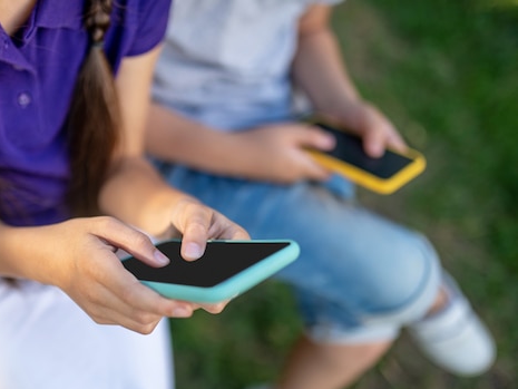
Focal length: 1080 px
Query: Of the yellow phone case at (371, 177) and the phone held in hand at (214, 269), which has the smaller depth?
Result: phone held in hand
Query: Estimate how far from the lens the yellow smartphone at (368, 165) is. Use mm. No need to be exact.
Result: 1044
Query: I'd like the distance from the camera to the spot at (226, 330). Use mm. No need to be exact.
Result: 1344
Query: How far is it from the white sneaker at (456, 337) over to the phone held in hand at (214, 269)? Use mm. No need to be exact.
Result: 490
